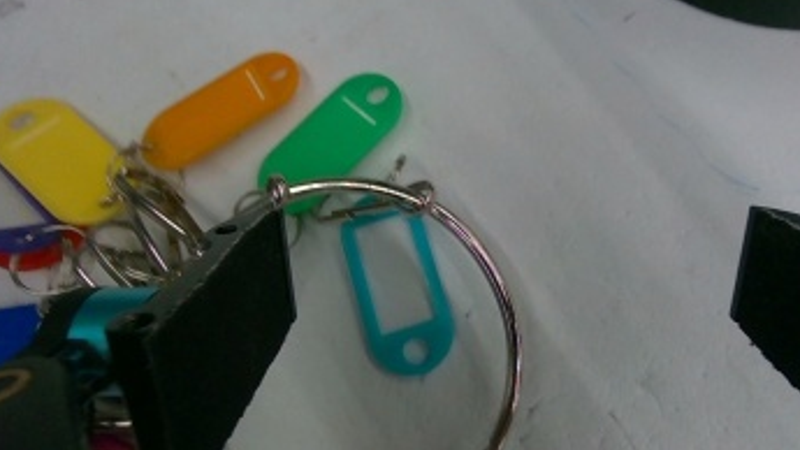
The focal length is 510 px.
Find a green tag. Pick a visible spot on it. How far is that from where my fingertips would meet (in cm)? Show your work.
Where the fingertips would meet: at (498, 240), depth ≈ 11.2 cm
Green tag: at (332, 135), depth ≈ 13.9 cm
Forward = object depth - fingertip depth = 13.9 - 11.2 = 2.7 cm
Right of the fingertips ≈ -4.3 cm
Down from the fingertips ≈ -2.7 cm
Total distance = sqrt(forward^2 + right^2 + down^2) = sqrt(2.7^2 + (-4.3)^2 + (-2.7)^2) = 5.8 cm
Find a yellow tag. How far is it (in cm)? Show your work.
Pixel: (47, 161)
Edge pixels: (29, 194), (96, 127)
Apparent size = sqrt((96 - 29)^2 + (194 - 127)^2) = 95 px
Physical size ≈ 2.4 cm
Distance from the camera = focal length * physical size / apparent size = 510 * 2.4 / 95 = 12.9 cm
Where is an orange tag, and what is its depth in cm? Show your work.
Pixel: (216, 107)
Edge pixels: (145, 156), (298, 65)
Apparent size = sqrt((298 - 145)^2 + (156 - 65)^2) = 178 px
Physical size ≈ 4.8 cm
Distance from the camera = focal length * physical size / apparent size = 510 * 4.8 / 178 = 13.8 cm
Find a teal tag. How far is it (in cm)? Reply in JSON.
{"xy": [390, 305], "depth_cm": 13.1}
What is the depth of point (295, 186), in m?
0.13
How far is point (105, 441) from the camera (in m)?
0.10
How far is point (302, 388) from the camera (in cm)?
12.7
